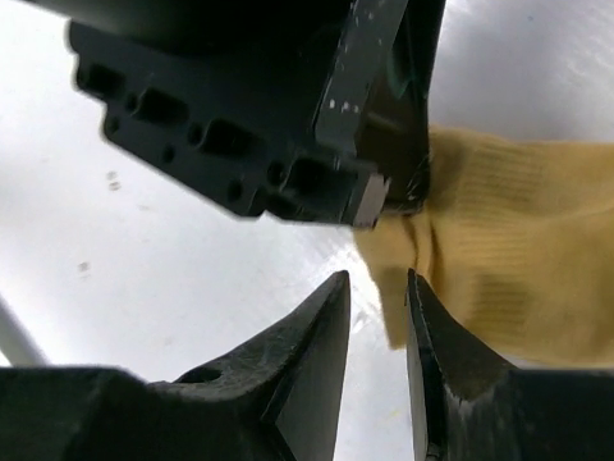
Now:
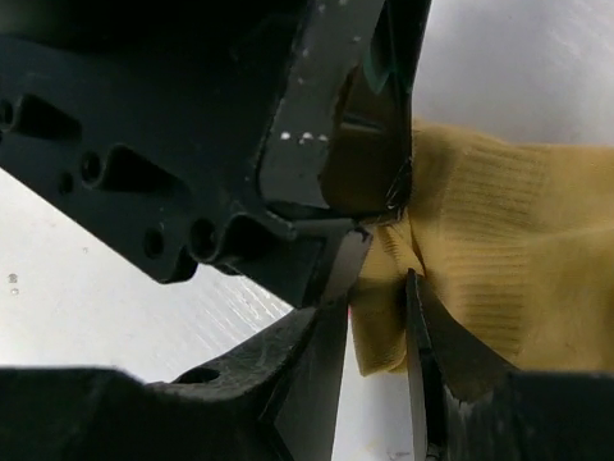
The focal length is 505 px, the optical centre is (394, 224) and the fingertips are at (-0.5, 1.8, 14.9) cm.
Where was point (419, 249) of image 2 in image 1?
[435, 236]
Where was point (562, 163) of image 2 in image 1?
[557, 156]
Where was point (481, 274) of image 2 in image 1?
[490, 256]
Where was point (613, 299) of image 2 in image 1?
[605, 273]
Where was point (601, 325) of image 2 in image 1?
[596, 298]
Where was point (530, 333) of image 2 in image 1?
[533, 307]
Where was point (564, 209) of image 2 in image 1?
[560, 196]
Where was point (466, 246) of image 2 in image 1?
[476, 232]
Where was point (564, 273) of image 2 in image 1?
[562, 252]
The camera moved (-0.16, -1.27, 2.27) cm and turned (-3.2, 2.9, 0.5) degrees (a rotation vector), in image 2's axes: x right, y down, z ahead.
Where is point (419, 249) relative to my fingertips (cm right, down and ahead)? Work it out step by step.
Match in image 1: (435, 236)
Lens distortion: small
Corrected for the turn = (435, 236) rotated by (3.2, -2.9, -0.5) degrees = (409, 208)
Shift in y = 208 - 249 = -41 px
Pixels from centre = 208 - 224 = -16 px
Depth = (focal length * move down - pixels from centre * move ahead) / shift = (505 * (-1.27) - (-16) * 2.27) / (-41) = (-641.35 - (-36.32)) / (-41) = -605.03 / (-41) = 14.8 cm
Right of the camera = (x - centre x) * depth / focal length = (419 - 394) * 14.8 / 505 = 0.7 cm
Down from the camera = (y - centre y) * depth / focal length = (249 - 224) * 14.8 / 505 = 0.7 cm
From the fingertips = (right, down, depth) - fingertips = (0.7, 0.7, 14.8) - (-0.5, 1.8, 14.9) = (1.2, -1.1, -0.1) cm
Between the fingers? maybe
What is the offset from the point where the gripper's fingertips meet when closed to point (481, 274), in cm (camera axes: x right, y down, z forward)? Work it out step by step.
Match in image 1: (490, 256)
Lens distortion: small
Corrected for the turn = (490, 256) rotated by (3.2, -2.9, -0.5) degrees = (464, 227)
Shift in y = 227 - 274 = -47 px
Pixels from centre = 227 - 224 = 3 px
Depth = (focal length * move down - pixels from centre * move ahead) / shift = (505 * (-1.27) - 3 * 2.27) / (-47) = (-641.35 - 6.81) / (-47) = -648.16 / (-47) = 13.8 cm
Right of the camera = (x - centre x) * depth / focal length = (481 - 394) * 13.8 / 505 = 2.4 cm
Down from the camera = (y - centre y) * depth / focal length = (274 - 224) * 13.8 / 505 = 1.4 cm
From the fingertips = (right, down, depth) - fingertips = (2.4, 1.4, 13.8) - (-0.5, 1.8, 14.9) = (2.9, -0.4, -1.1) cm
Between the fingers? maybe
